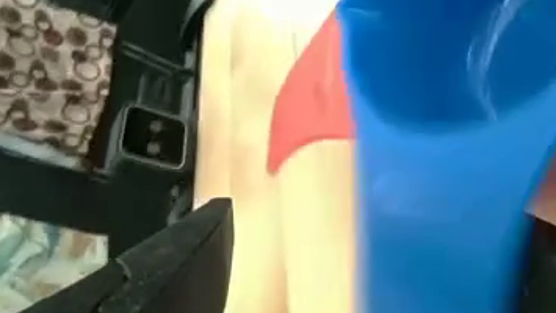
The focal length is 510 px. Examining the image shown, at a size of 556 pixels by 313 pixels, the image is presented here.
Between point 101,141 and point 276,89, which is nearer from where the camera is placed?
point 276,89

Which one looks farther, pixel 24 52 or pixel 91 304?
pixel 24 52

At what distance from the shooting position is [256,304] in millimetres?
234

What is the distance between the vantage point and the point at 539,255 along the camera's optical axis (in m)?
0.078

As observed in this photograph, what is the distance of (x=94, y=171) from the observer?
233.7 cm

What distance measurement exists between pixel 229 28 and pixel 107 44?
8.335 feet

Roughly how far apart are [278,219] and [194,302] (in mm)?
159

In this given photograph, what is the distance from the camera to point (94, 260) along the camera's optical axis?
2.152 metres

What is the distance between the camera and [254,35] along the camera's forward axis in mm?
334

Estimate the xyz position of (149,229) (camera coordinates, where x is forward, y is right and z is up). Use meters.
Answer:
(2.393, -0.590, -0.334)

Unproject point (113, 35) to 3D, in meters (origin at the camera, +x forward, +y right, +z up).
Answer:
(2.778, -0.896, 0.665)

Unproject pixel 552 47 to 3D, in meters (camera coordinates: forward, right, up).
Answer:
(0.134, 0.075, 0.030)

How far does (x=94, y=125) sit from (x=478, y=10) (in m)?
2.472

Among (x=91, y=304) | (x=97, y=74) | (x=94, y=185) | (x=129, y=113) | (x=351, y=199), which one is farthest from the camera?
(x=97, y=74)

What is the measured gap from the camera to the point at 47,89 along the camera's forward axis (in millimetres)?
2377

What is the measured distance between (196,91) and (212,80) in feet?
0.085

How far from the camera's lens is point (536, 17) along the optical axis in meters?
0.140

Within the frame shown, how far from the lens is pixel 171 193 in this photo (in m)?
0.342

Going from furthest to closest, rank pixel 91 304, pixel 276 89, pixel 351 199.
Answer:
pixel 276 89 > pixel 351 199 > pixel 91 304

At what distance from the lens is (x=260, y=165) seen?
271mm

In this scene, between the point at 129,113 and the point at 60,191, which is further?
the point at 60,191

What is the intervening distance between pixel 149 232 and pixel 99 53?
983mm

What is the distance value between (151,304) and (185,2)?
3.444 meters
